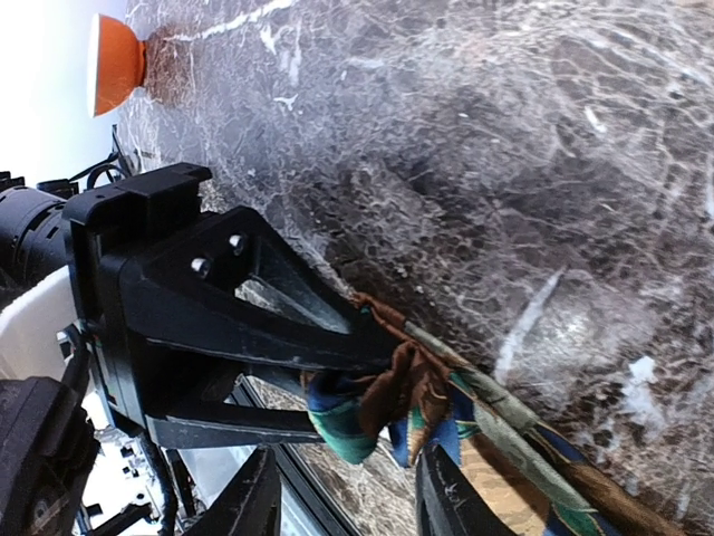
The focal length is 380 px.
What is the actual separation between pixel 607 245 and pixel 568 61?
4.2 centimetres

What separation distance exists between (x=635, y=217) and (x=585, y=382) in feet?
0.138

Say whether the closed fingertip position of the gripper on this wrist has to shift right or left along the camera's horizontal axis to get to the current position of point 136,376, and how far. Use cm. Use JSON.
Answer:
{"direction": "left", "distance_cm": 6.7}

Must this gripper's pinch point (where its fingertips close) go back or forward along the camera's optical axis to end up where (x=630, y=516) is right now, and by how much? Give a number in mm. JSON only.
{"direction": "back", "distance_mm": 27}

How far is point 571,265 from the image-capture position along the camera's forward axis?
79 millimetres

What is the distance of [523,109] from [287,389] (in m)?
0.129

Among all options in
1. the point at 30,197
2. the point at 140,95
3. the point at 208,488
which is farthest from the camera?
the point at 208,488

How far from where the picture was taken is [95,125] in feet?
1.744

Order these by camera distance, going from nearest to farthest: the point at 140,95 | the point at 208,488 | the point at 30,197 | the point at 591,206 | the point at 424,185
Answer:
the point at 591,206
the point at 424,185
the point at 30,197
the point at 140,95
the point at 208,488

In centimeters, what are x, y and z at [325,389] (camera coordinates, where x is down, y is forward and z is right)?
(3.5, 10.6, -0.6)

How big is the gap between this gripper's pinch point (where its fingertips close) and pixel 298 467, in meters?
0.147

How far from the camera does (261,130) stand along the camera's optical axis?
16.9cm

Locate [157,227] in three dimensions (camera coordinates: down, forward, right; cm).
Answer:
(-1.4, 11.4, -6.2)

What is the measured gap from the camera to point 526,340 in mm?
92

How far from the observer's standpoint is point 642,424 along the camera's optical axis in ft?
0.224

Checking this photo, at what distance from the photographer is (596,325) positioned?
7.6 cm

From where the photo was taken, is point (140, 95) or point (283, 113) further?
point (140, 95)

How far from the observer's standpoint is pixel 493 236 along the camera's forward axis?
0.307 feet

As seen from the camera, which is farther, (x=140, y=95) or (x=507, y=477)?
(x=140, y=95)

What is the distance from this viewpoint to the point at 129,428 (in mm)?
126

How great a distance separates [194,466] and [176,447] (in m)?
0.511

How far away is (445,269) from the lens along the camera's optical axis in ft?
0.353

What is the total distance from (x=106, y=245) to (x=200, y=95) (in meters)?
0.165

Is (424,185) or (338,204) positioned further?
(338,204)

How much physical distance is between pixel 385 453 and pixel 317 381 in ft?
0.213

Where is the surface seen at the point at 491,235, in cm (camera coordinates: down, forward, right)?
(-0.9, 9.4, 3.8)

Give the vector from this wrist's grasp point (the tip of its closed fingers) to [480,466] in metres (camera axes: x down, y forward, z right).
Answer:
(0.007, 0.005, 0.039)
